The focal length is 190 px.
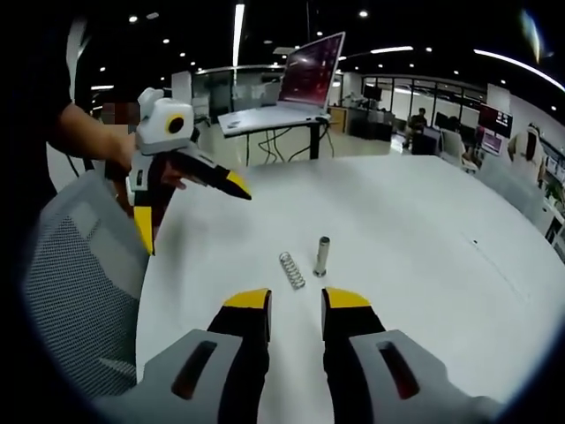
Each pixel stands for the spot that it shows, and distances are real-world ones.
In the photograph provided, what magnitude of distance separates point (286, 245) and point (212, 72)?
20.486ft

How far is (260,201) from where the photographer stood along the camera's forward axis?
373mm

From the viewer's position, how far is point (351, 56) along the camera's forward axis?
13.223 feet

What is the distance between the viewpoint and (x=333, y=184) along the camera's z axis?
1.446 feet

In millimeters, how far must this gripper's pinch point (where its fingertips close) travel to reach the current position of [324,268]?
101

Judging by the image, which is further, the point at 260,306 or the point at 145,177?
the point at 145,177

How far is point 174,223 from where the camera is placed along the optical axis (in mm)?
311

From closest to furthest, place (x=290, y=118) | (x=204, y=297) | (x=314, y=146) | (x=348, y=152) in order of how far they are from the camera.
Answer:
(x=204, y=297)
(x=290, y=118)
(x=314, y=146)
(x=348, y=152)

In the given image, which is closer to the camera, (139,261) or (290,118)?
(139,261)

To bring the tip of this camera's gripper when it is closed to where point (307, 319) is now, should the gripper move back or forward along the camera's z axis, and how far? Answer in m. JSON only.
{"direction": "forward", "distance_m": 0.048}

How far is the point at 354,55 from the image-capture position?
3924 millimetres

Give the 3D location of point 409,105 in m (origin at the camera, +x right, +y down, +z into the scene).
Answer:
(3.752, -3.253, 4.335)

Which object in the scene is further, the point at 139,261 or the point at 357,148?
the point at 357,148

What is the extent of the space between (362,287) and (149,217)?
24.8 centimetres

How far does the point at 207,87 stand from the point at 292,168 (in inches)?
230.91

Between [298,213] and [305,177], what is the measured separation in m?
0.16

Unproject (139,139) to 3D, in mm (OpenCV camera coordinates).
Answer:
(-184, -86, 163)

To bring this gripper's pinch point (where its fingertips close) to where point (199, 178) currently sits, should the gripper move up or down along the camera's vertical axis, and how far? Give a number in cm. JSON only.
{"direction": "up", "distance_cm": 10.5}

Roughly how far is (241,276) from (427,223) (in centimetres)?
35.4

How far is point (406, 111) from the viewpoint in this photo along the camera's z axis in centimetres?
448.6

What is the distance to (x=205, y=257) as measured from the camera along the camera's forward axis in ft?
0.81

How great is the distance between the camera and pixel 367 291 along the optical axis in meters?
0.20

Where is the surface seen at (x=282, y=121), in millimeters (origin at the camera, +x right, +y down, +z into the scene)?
(-17, -194, 384)

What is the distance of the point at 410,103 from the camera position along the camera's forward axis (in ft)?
14.03

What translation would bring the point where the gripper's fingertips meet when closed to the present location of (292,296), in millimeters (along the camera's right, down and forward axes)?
(0, 38, 74)

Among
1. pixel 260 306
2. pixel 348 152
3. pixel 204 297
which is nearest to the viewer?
pixel 260 306

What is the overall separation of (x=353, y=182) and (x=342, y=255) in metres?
0.26
